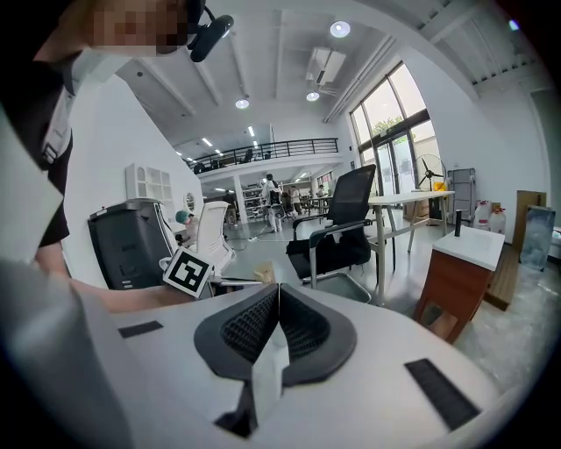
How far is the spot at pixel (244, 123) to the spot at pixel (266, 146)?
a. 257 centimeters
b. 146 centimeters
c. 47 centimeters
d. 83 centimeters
b. 146 centimeters
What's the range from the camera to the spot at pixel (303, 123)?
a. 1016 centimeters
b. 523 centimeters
b. 523 centimeters
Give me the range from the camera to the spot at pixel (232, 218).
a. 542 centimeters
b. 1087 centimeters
a. 542 centimeters
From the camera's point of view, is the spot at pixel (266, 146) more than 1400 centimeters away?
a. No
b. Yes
a. No
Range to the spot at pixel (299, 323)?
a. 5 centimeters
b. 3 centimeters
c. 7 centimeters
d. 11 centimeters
c. 7 centimeters
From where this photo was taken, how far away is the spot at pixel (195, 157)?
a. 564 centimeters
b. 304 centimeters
a. 564 centimeters
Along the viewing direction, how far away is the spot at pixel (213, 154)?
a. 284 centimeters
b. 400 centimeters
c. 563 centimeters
c. 563 centimeters
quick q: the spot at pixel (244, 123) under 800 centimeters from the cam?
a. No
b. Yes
b. Yes
